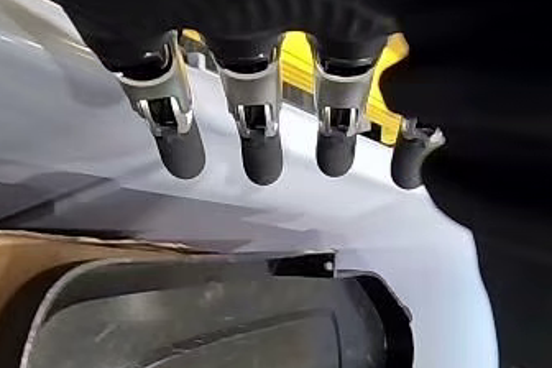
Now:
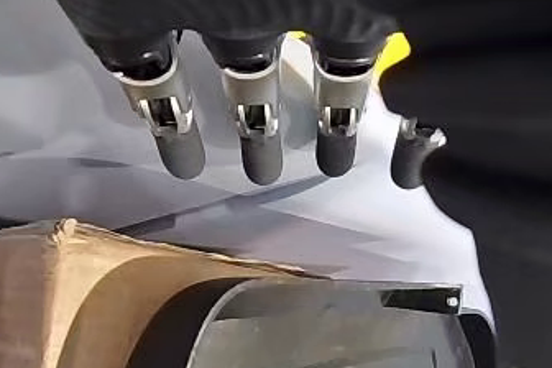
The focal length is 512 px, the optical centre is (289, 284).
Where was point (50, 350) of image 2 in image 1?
out of view
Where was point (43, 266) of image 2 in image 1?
out of view
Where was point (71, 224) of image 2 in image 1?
out of view
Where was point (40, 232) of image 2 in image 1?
out of view
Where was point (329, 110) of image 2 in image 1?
on the gripper
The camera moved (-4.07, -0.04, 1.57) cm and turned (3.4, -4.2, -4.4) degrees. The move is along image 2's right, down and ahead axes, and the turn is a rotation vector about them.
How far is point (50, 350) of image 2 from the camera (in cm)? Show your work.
In image 1: out of view, so can't triangulate
Depth ~ 16.2 cm
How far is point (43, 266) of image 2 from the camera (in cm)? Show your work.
In image 1: out of view, so can't triangulate
Depth ~ 16.6 cm
